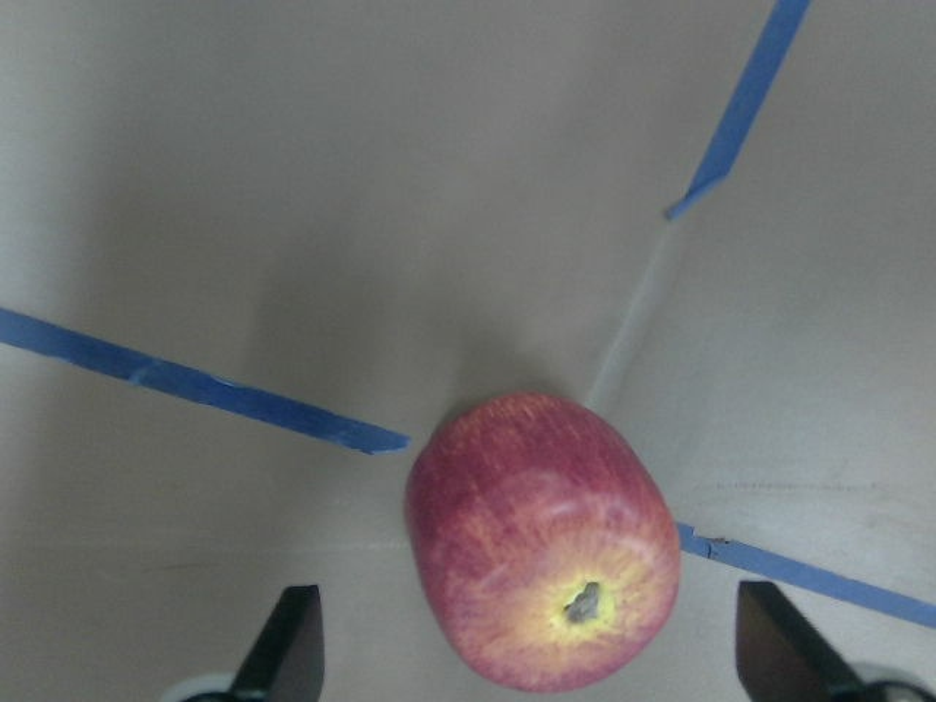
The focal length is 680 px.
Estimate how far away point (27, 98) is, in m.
0.177
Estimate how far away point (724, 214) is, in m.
0.212
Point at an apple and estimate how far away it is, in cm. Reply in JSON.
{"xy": [544, 534], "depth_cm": 16.9}
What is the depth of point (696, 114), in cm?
20.2
